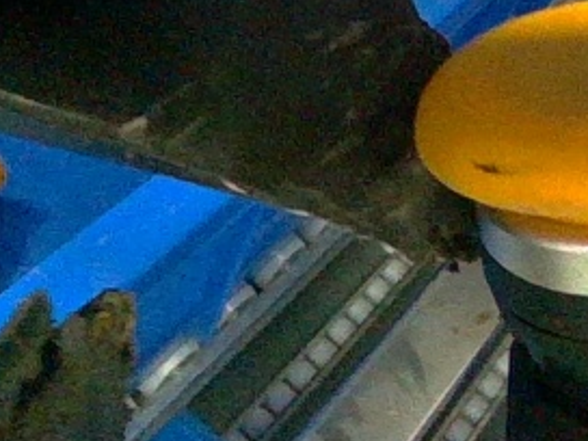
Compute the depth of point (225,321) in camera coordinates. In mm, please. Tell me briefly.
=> The estimated depth of point (225,321) from the camera is 363 millimeters.
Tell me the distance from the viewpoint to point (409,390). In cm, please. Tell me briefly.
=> Point (409,390) has a depth from the camera of 35.6 centimeters.
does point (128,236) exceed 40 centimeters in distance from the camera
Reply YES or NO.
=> NO
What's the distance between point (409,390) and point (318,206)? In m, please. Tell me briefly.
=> The 3D distance between point (409,390) and point (318,206) comes to 0.276 meters.
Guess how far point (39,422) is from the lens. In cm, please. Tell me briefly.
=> In camera coordinates, point (39,422) has a depth of 8.2 centimeters.
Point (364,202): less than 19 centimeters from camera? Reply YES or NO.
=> YES
